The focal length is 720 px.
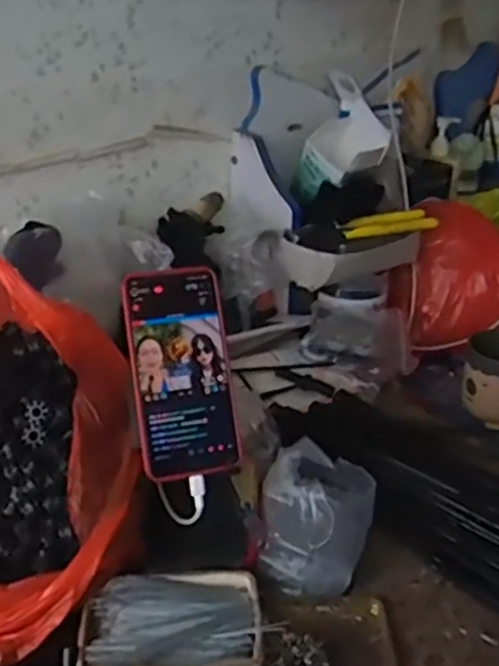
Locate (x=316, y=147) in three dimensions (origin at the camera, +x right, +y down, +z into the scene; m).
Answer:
(0.094, -0.261, 1.001)

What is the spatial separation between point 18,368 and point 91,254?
20.8 cm

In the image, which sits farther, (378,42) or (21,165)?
(378,42)

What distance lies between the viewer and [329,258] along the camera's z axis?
86.2cm

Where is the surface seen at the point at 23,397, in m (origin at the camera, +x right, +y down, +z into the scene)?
(-0.188, 0.053, 0.606)

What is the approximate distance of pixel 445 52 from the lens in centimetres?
116.0

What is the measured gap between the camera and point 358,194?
0.963m

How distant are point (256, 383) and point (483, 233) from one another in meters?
0.386

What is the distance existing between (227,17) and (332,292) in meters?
0.368

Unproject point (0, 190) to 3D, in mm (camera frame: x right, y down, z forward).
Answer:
(-274, -158, 796)

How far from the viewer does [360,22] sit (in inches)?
39.93

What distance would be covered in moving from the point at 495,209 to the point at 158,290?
0.770m

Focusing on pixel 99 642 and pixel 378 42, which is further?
pixel 378 42

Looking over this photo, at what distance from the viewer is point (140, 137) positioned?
34.94 inches

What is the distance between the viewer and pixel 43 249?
70.3 centimetres

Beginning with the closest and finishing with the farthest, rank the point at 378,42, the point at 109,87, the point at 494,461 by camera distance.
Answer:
the point at 494,461 → the point at 109,87 → the point at 378,42

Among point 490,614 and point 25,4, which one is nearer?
point 490,614

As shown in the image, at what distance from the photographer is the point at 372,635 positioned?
1.822 feet

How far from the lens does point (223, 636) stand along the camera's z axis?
0.525m

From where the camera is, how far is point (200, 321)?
1.912ft

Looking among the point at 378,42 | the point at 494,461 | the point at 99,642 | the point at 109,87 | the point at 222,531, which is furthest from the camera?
the point at 378,42

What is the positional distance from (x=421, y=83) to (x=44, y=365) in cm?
79.5

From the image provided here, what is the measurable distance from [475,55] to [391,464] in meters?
0.820
